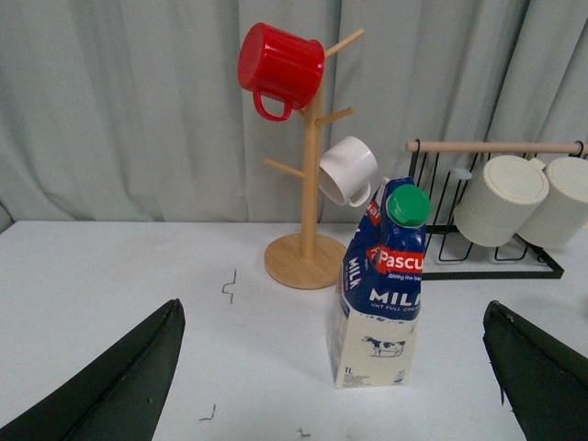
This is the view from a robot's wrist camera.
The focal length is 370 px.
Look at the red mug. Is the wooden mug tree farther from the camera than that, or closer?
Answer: farther
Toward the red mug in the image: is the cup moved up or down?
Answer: up
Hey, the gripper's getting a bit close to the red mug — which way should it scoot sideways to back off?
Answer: right
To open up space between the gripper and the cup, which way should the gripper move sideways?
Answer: left
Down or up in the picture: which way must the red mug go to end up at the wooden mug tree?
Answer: down
